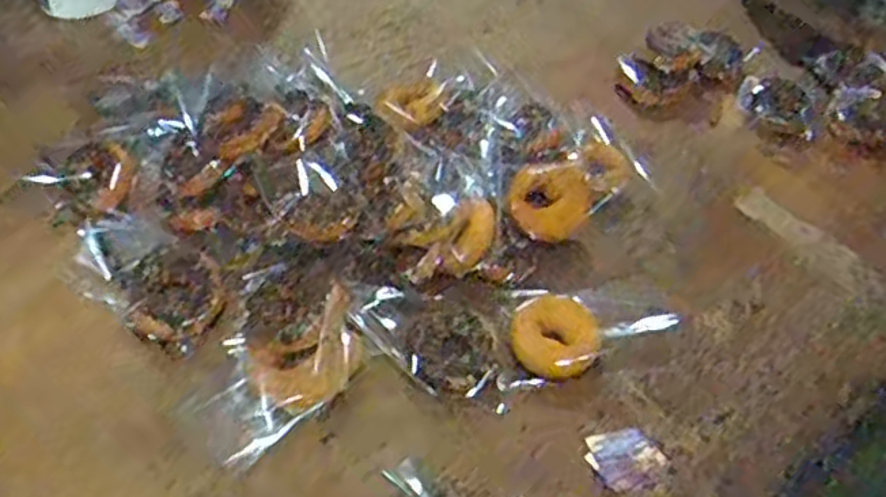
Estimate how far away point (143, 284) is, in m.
0.814
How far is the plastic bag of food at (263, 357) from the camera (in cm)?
74.7
